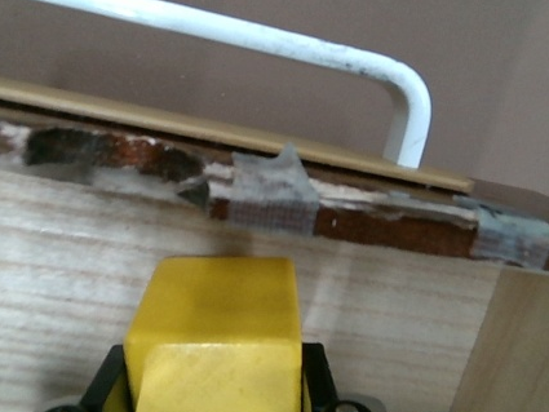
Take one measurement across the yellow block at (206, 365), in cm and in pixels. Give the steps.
Physical span ≈ 4.9 cm
Endpoints: (125, 365), (301, 365)
Apparent span = 301 - 125 = 176 px
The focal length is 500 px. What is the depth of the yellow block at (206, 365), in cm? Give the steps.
Depth = focal length · physical span / apparent span = 500 · 4.9 / 176 = 13.9 cm
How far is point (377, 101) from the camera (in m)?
0.299
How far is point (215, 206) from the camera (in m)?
0.108
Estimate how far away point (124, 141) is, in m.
0.119
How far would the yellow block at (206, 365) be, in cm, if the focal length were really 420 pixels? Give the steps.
Depth = focal length · physical span / apparent span = 420 · 4.9 / 176 = 11.7 cm
